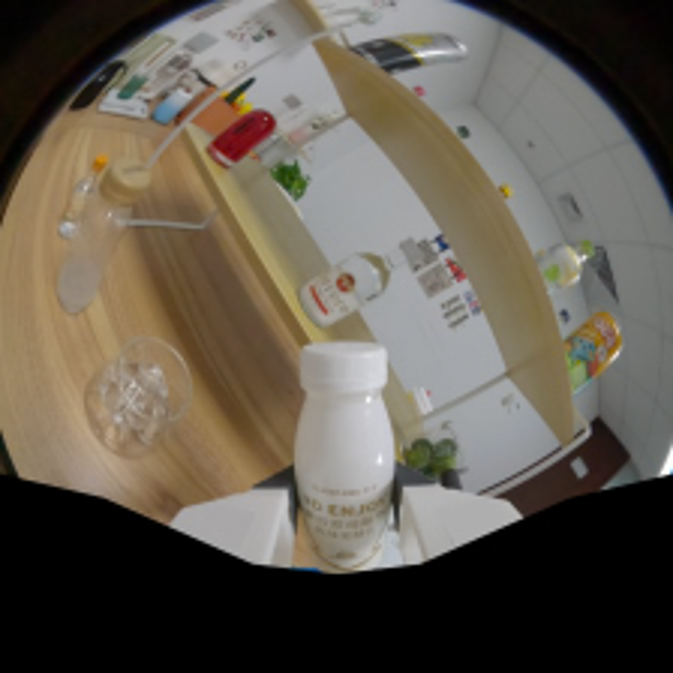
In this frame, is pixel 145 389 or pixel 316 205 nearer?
pixel 145 389

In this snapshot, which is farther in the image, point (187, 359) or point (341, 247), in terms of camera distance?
point (341, 247)

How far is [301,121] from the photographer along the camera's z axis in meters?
1.093

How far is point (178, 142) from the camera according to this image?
423mm

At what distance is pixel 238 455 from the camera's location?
260 millimetres

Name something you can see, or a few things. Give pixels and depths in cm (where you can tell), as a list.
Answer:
- wooden tabletop [181,331]: 27.3 cm
- small potted plant [431,455]: 21.8 cm
- white plastic bottle [344,452]: 8.8 cm
- clear faceted glass [136,395]
- small green plant [289,178]: 120.2 cm

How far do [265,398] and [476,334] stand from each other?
196.0cm

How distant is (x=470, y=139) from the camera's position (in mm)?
1463

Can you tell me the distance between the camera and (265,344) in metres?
0.423

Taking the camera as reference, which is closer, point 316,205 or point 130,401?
point 130,401

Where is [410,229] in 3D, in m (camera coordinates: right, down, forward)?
(0.552, -0.818, 1.807)

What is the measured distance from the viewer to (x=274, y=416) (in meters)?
0.351

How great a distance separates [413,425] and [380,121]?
385 millimetres

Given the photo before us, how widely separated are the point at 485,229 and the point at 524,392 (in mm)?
231

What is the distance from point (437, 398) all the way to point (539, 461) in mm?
1694

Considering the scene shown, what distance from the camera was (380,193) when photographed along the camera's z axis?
177.8cm

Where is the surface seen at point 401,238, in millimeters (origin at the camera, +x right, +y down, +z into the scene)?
(485, -751, 1841)

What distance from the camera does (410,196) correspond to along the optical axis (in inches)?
68.37
